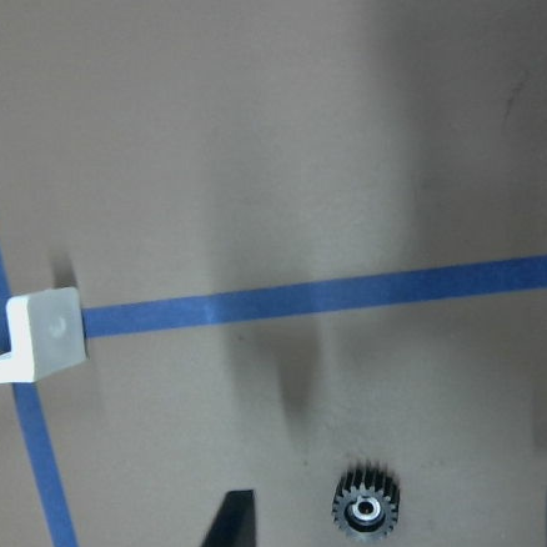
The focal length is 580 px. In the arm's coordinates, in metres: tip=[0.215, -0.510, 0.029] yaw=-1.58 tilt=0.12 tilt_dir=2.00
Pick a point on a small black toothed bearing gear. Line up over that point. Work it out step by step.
Small black toothed bearing gear: pixel (366, 496)
Spot straight below the gripper: (402, 461)
Gap right in the picture ≈ -0.011 m
Gap up in the picture ≈ -0.009 m
Picture right, in the arm's axes = (cos(yaw), sin(yaw)) = (cos(-1.58), sin(-1.58)) = (-0.009, -1.000)
Picture up, in the arm's axes = (-sin(yaw), cos(yaw)) = (1.000, -0.009)
Move = gap right × picture right + gap up × picture up = -0.011 × (-0.009, -1.000) + (-0.009) × (1.000, -0.009) = (-0.009, 0.011) m
New position = tip + move = (0.215, -0.510) + (-0.009, 0.011) = (0.206, -0.499) m
Length of the move = √((-0.009)² + 0.011²) = 0.014 m
Lined up before the move (within 0.02 m)? 0.014 < 0.02, so yes
